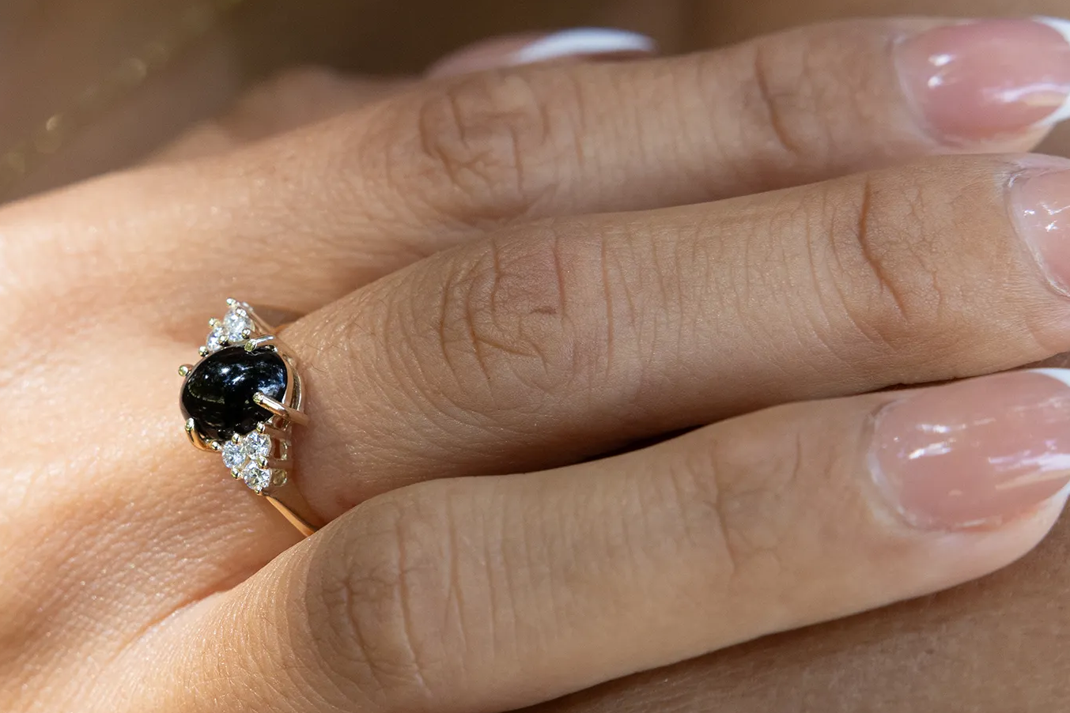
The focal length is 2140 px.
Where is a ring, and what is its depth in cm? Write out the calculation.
Location: (249, 406)
Edge pixels: (226, 300), (300, 533)
Span in the image = √((300 − 226)² + (533 − 300)²) = 244 px
True span ≈ 1.9 cm
Depth = focal length × true span ÷ span in the image = 2140 × 1.9 ÷ 244 = 16.7 cm
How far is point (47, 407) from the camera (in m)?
0.183
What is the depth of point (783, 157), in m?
0.164
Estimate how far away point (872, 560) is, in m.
0.146
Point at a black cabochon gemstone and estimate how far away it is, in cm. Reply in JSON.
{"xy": [232, 391], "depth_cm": 16.5}
